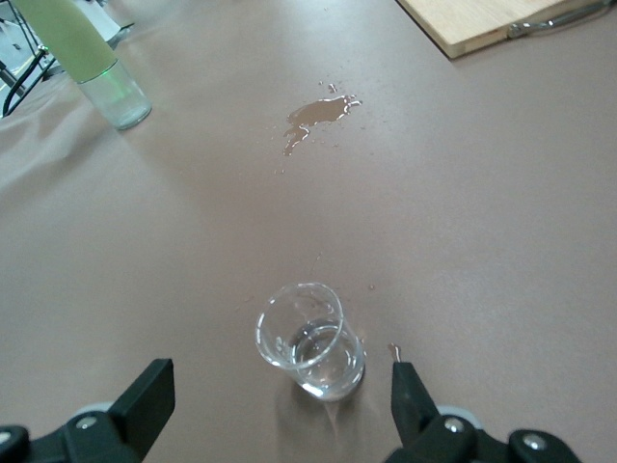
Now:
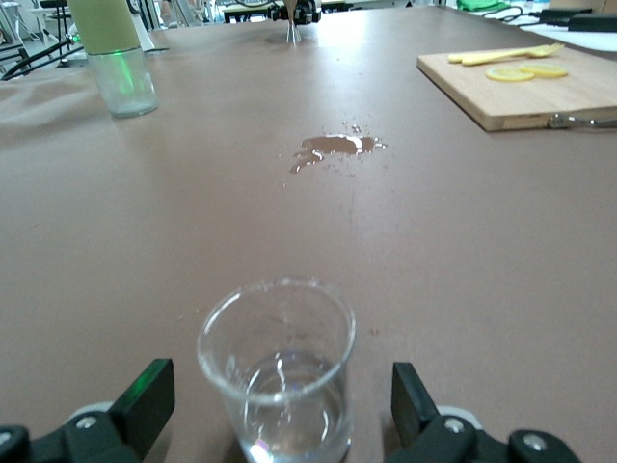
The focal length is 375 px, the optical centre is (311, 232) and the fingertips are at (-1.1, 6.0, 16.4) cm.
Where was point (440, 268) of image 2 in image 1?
[417, 222]
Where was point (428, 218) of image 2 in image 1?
[404, 175]
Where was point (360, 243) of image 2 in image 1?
[352, 214]
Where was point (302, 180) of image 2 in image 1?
[296, 162]
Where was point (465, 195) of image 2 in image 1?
[434, 142]
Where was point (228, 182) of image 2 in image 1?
[237, 179]
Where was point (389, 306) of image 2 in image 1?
[381, 264]
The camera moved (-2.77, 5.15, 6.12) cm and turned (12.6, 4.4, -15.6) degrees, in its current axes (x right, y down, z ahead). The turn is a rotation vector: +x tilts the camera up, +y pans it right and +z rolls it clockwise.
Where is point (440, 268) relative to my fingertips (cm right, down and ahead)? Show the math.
Same point in image 1: (417, 222)
Lens distortion: small
Without the rotation = (417, 222) rotated by (-12.6, -4.4, 15.6) degrees = (377, 329)
Parallax in x = 377 - 440 = -63 px
Pixels from centre = 377 - 311 = 66 px
Depth = (focal length * move right - pixels from centre * move ahead) / parallax = (375 * (-2.77) - 66 * 6.12) / (-63) = (-1038.75 - 403.92) / (-63) = -1442.67 / (-63) = 22.9 cm
Right of the camera = (x - centre x) * depth / focal length = (440 - 311) * 22.9 / 375 = 7.9 cm
Down from the camera = (y - centre y) * depth / focal length = (268 - 232) * 22.9 / 375 = 2.2 cm
Offset = (right, down, depth) - fingertips = (7.9, 2.2, 22.9) - (-1.1, 6.0, 16.4) = (9.0, -3.8, 6.5) cm
Between the fingers? no
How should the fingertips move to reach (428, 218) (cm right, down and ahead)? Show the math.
Same point in image 1: (404, 175)
Lens distortion: small
Without the rotation = (404, 175) rotated by (-12.6, -4.4, 15.6) degrees = (375, 280)
Parallax in y = 280 - 218 = 62 px
Pixels from centre = 280 - 232 = 48 px
Depth = (focal length * move down - pixels from centre * move ahead) / parallax = (375 * 5.15 - 48 * 6.12) / 62 = (1931.25 - 293.76) / 62 = 1637.49 / 62 = 26.4 cm
Right of the camera = (x - centre x) * depth / focal length = (428 - 311) * 26.4 / 375 = 8.2 cm
Down from the camera = (y - centre y) * depth / focal length = (218 - 232) * 26.4 / 375 = -1.0 cm
Offset = (right, down, depth) - fingertips = (8.2, -1.0, 26.4) - (-1.1, 6.0, 16.4) = (9.3, -7.0, 10.0) cm
Between the fingers? no
